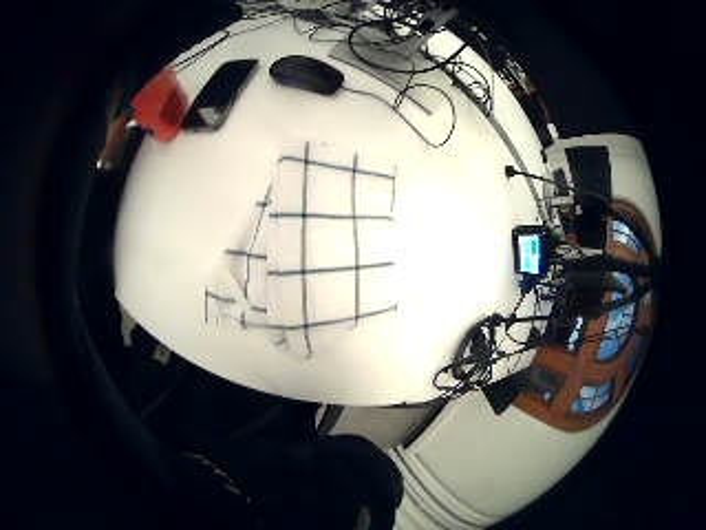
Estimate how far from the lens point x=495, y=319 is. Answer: Estimated at 0.333 meters.
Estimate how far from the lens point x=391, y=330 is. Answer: Estimated at 0.239 meters.
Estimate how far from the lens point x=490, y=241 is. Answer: Estimated at 0.320 meters.
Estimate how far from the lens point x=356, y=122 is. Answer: Estimated at 0.201 meters.
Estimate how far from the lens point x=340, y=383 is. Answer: Estimated at 0.213 meters.
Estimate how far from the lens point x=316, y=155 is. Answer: Estimated at 0.173 meters.
